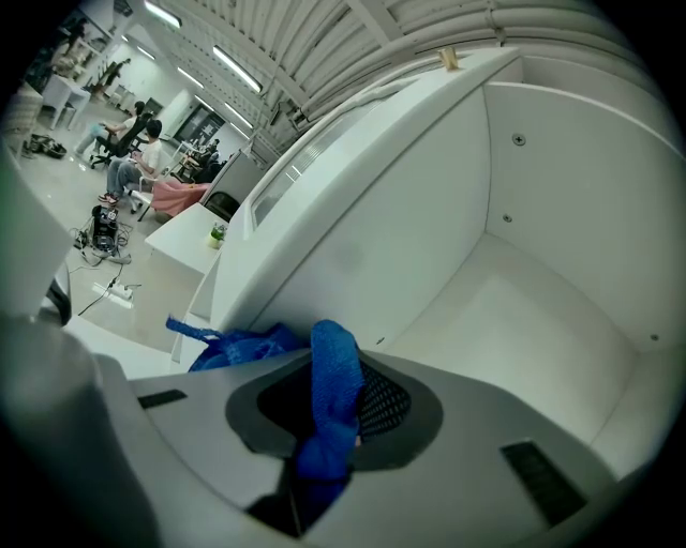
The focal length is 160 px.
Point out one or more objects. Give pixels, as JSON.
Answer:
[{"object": "bare shelf", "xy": [516, 321]}]

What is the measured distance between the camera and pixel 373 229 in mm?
99

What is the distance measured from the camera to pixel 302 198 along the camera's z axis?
0.272 ft

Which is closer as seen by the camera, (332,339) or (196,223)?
(332,339)

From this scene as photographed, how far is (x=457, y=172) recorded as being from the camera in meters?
0.112

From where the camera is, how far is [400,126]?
70 mm

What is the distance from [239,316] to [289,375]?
1.72 inches

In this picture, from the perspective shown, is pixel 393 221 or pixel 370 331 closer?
pixel 393 221

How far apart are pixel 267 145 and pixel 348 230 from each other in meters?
3.210

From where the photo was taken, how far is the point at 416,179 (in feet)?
0.310

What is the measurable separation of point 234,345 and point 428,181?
18.0 cm

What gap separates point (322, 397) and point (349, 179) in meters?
0.119

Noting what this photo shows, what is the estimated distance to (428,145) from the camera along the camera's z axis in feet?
0.274

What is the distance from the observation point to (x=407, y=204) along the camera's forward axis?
0.337 ft

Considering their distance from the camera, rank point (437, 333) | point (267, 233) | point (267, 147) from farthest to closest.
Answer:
point (267, 147) > point (437, 333) > point (267, 233)

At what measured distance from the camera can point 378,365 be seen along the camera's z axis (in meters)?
0.080

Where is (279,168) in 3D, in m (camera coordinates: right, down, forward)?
(-0.108, -0.176, 0.245)

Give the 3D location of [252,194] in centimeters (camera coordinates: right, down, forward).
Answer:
(-16.2, -13.8, 25.9)
